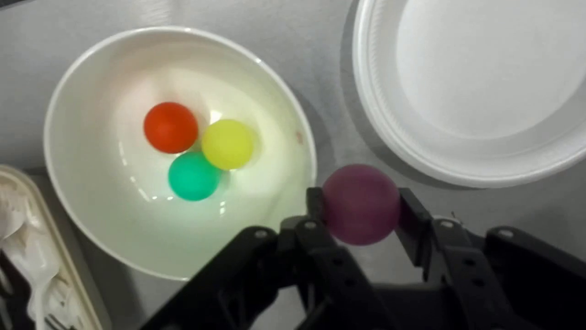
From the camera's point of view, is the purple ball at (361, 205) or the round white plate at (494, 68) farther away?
The round white plate

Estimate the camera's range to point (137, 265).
About 0.247 m

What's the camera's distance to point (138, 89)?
About 0.257 m

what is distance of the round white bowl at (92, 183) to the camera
About 0.250 m

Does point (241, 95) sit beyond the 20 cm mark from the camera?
Yes

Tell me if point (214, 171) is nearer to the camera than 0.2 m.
No

